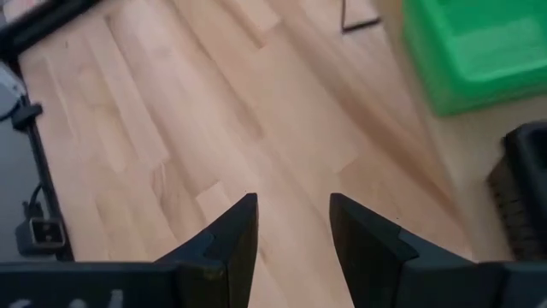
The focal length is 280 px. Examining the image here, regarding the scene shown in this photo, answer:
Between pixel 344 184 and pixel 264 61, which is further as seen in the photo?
pixel 264 61

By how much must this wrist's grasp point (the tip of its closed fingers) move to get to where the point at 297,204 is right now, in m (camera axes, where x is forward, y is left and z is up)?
(0.254, -0.022, -0.045)

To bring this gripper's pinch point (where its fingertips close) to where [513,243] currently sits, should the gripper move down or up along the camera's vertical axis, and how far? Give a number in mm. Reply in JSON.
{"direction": "down", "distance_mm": 38}

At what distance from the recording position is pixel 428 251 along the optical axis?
62 millimetres

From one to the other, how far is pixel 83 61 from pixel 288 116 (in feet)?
1.404

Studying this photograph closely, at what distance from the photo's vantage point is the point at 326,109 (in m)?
0.398

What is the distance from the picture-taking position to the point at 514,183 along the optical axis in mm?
159

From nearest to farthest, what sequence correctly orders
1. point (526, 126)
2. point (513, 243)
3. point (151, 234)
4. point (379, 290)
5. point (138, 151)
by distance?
1. point (379, 290)
2. point (526, 126)
3. point (513, 243)
4. point (151, 234)
5. point (138, 151)

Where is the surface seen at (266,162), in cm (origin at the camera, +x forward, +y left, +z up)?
(39.0, 0.8, -1.0)

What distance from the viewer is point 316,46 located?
43.6cm

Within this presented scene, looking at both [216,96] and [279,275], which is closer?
[279,275]

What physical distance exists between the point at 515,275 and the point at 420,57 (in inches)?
8.71

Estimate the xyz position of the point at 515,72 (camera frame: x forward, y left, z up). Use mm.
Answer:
(150, -134, 46)

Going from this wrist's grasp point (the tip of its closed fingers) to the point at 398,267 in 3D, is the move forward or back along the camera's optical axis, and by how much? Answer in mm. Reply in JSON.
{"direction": "back", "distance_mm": 49}

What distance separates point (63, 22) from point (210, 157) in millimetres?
478

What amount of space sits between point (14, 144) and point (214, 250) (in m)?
0.629

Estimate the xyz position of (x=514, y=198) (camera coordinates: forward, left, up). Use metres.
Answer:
(0.163, -0.145, -0.026)

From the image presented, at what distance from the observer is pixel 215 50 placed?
473 millimetres

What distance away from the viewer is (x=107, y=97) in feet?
1.600

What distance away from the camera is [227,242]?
66mm

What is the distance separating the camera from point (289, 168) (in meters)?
0.381

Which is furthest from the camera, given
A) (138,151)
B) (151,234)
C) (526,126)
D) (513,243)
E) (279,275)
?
(138,151)

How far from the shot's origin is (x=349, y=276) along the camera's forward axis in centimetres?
8.7

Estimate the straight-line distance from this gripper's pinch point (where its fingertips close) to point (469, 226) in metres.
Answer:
0.154

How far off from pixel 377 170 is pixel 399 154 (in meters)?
0.036

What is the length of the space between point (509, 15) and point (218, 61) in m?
0.375
